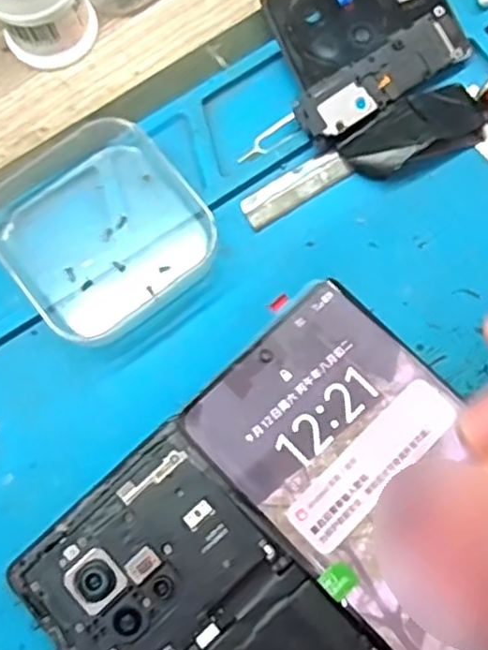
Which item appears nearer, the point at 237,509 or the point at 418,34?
the point at 237,509

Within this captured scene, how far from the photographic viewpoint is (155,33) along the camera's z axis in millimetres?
274

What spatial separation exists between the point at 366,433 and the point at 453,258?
0.228 feet

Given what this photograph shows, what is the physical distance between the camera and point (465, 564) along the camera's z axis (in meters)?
0.200

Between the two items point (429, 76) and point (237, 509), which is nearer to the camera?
point (237, 509)

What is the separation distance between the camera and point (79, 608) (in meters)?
0.213

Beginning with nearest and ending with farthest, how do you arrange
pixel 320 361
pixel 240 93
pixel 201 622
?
pixel 201 622, pixel 320 361, pixel 240 93

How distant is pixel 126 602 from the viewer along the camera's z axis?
0.213 metres

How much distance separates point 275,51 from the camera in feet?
0.851

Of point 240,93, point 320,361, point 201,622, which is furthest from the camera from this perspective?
point 240,93

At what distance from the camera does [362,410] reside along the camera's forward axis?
0.740 feet

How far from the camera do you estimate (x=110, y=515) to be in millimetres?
219

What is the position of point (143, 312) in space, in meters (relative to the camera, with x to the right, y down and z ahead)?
(-0.033, -0.004, 0.236)

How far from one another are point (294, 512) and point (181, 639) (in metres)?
0.050

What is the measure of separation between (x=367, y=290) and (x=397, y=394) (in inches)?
1.48

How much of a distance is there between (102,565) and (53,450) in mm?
40

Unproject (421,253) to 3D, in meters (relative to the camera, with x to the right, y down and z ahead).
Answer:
(0.062, -0.025, 0.243)

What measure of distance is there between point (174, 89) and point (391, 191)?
8.7 cm

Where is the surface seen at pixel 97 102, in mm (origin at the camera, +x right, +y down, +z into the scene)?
(-54, -82, 266)

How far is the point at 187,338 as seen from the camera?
23.7 cm

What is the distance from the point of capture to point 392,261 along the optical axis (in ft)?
0.795

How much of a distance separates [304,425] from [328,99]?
11.3 centimetres

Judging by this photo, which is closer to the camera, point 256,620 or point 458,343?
point 256,620
